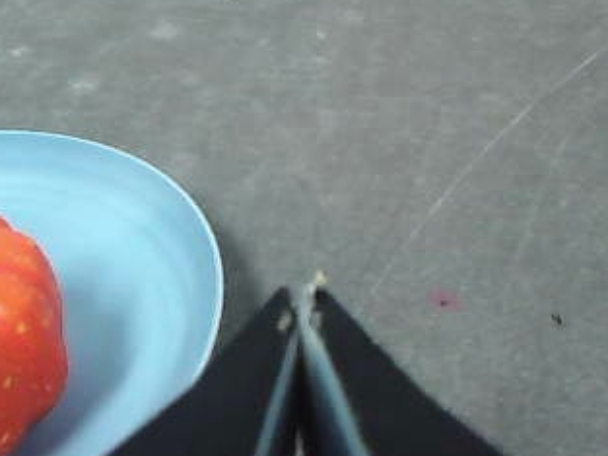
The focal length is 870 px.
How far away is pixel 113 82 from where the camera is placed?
41.8 cm

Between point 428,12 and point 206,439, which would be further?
point 428,12

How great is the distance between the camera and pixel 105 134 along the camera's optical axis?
384 mm

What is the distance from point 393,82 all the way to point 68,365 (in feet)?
0.71

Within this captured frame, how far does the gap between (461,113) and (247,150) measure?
9.7 cm

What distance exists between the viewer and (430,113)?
0.39 meters

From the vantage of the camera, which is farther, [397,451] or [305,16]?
[305,16]

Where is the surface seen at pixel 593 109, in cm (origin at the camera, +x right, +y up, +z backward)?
(12.8, 5.2, -38.4)

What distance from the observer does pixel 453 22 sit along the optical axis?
1.493 ft

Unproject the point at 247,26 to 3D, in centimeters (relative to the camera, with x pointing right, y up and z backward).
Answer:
(-3.0, 10.8, -45.9)

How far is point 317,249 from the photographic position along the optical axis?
32.1 cm

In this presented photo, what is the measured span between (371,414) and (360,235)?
236 millimetres

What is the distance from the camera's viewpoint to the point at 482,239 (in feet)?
1.06

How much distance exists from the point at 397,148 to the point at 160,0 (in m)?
0.20

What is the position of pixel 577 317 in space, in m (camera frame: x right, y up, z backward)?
(0.089, -0.029, -0.292)

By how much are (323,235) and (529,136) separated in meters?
0.11

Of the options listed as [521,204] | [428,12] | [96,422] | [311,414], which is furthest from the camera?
[428,12]

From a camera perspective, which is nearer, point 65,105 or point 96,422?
point 96,422

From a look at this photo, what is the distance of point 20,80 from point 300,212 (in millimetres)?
173

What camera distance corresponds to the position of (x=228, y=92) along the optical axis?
16.06 inches

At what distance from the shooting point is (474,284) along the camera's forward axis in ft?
1.00

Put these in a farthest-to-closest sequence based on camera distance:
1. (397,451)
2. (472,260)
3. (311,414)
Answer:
(472,260)
(311,414)
(397,451)

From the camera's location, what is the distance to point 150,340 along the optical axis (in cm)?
28.6
